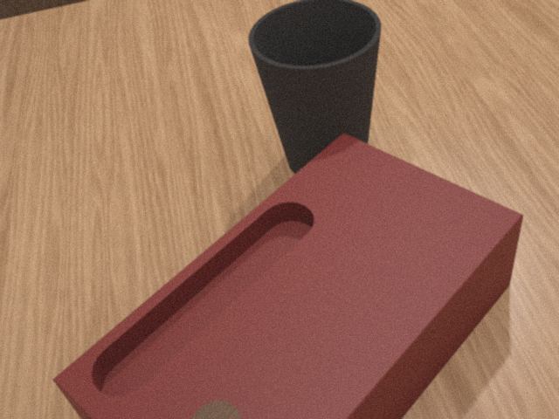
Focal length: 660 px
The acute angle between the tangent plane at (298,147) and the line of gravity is 7°.
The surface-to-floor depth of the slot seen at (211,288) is 15 mm.
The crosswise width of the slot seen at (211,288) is 28 mm.
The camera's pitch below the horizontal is 45°.
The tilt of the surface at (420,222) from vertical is 90°.
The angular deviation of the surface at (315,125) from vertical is 7°.
